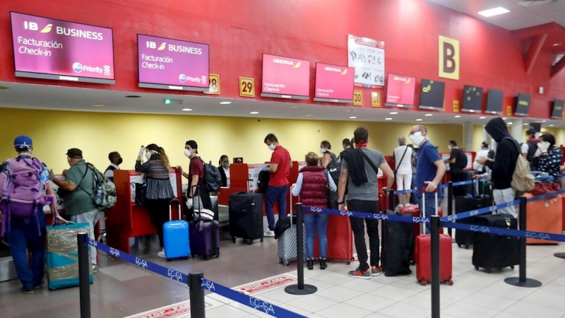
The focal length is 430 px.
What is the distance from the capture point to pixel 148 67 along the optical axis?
570 cm

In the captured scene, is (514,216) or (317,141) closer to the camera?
(514,216)

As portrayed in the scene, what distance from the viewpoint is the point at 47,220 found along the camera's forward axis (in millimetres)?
5430

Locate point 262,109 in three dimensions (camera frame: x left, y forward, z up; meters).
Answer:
(0.43, 9.04, 1.05)

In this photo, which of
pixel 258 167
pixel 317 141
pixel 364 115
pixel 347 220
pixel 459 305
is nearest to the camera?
pixel 459 305

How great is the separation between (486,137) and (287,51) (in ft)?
44.6

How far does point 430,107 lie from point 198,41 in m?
6.35

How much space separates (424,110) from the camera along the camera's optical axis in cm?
1057

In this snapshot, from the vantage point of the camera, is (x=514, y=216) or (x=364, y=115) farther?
(x=364, y=115)

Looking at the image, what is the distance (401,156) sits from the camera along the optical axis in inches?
348

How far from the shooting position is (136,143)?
9.98 metres

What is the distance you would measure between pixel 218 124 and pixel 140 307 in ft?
25.1

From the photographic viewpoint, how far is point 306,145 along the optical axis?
13.6m

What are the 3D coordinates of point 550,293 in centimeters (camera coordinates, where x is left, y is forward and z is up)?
(-259, 413, -130)

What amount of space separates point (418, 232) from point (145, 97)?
171 inches

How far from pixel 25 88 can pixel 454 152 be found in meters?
9.63

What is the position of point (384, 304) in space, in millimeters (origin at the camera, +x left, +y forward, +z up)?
(-934, 3916, -1335)

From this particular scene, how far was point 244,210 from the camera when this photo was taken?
6562 millimetres

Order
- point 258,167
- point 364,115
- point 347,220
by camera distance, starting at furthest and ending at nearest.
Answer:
point 364,115 > point 258,167 > point 347,220

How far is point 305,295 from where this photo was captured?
4.21m

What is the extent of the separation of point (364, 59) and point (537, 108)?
30.4 ft

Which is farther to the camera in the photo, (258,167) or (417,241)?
(258,167)

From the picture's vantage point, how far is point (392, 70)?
9.54 m
